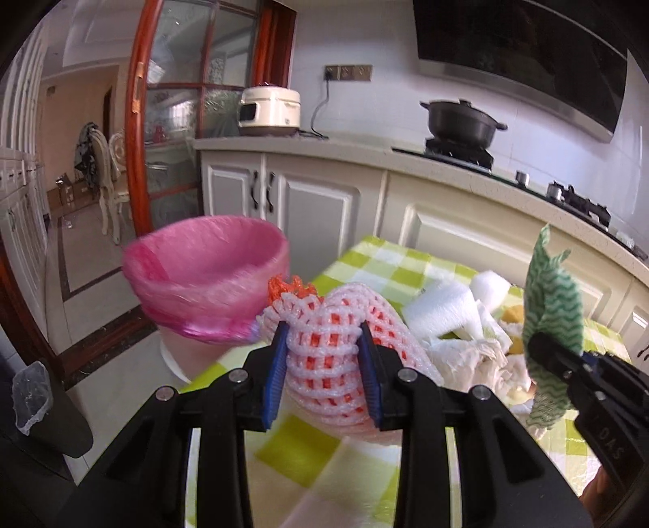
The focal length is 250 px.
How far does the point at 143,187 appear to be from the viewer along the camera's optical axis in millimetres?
779

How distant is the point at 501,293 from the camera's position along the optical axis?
0.316 meters

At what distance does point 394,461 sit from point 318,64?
4.773ft

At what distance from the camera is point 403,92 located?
2.815 feet

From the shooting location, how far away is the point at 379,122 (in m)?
0.978

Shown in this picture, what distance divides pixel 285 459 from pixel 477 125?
800mm

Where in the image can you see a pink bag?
[207, 276]

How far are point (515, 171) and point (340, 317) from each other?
1088 mm

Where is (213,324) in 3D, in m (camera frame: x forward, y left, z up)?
(0.254, 0.123, -0.064)

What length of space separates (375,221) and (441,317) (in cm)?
38.5

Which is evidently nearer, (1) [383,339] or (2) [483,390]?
(2) [483,390]

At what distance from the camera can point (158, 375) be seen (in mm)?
765

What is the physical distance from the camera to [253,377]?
77mm

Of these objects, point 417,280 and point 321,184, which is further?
point 321,184

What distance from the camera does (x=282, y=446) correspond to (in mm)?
173

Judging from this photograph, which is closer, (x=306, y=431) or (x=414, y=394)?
(x=414, y=394)

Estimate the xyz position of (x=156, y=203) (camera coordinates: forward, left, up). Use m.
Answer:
(0.898, 0.736, 0.280)

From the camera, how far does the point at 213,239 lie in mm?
427
